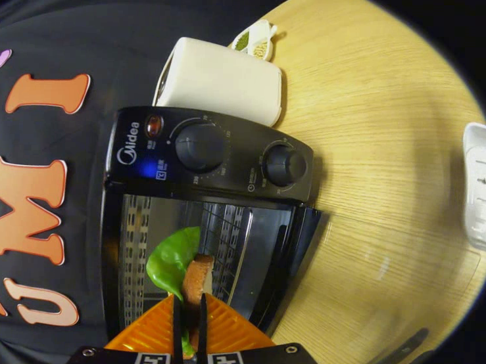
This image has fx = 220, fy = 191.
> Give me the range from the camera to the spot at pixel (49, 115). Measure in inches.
approximately 16.2 inches
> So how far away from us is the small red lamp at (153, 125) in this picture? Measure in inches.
approximately 4.5 inches
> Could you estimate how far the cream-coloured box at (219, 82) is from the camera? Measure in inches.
approximately 8.7 inches
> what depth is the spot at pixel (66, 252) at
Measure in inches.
approximately 17.9 inches
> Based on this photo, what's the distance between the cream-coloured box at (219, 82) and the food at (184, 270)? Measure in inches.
approximately 8.6 inches
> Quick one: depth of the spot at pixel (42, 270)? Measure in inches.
approximately 15.9 inches
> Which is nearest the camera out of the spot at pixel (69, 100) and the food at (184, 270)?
the food at (184, 270)
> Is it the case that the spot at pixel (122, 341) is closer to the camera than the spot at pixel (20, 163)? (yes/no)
yes
